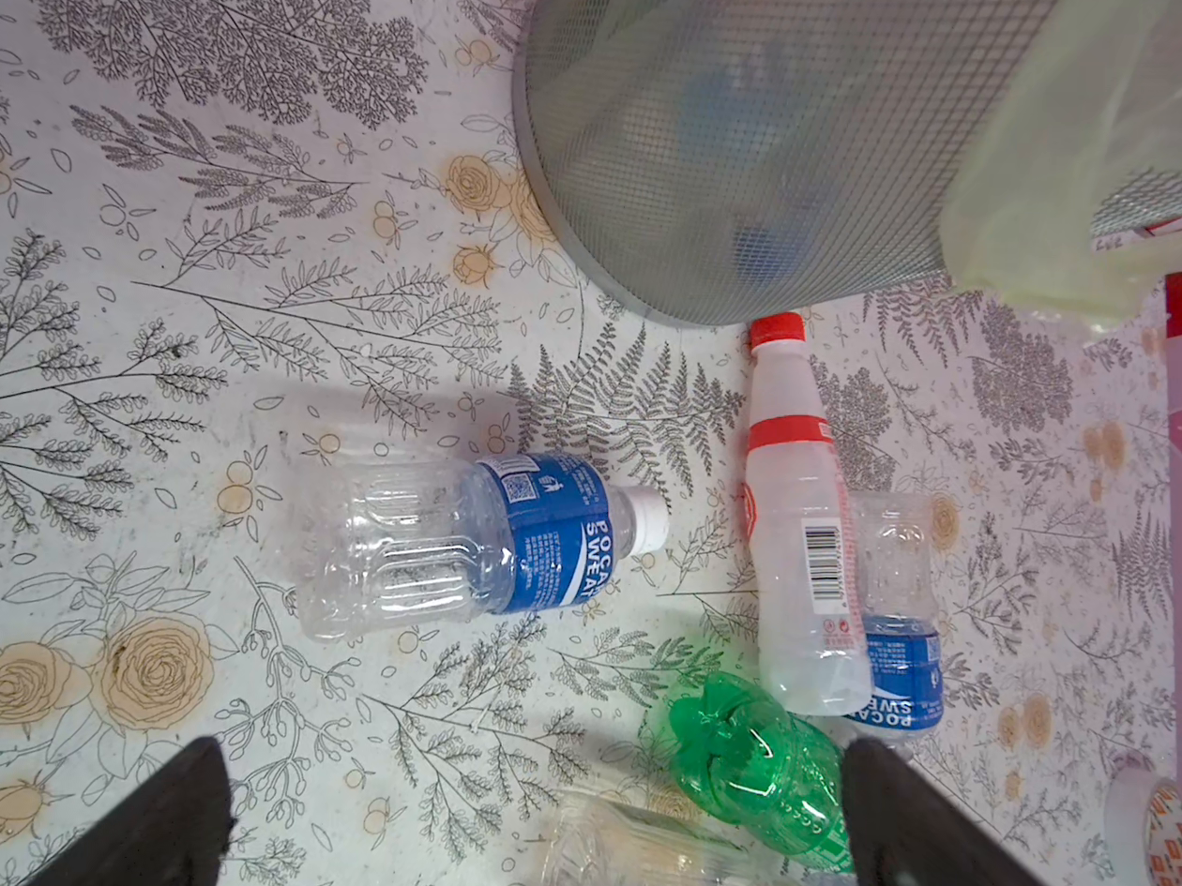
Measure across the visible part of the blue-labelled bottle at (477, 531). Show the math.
Actual span ≈ 16.9 cm
Edge pixels: (289, 558), (666, 506)
Span in the image = sqrt((666 - 289)^2 + (558 - 506)^2) = 381 px
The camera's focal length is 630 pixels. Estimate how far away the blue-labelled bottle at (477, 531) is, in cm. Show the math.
Depth = focal length * actual span / span in the image = 630 * 16.9 / 381 = 27.9 cm
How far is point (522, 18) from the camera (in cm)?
34.0
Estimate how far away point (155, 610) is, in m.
0.242
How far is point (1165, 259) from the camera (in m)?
0.198
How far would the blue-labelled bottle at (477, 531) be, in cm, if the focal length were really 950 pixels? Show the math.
Depth = focal length * actual span / span in the image = 950 * 16.9 / 381 = 42.1 cm
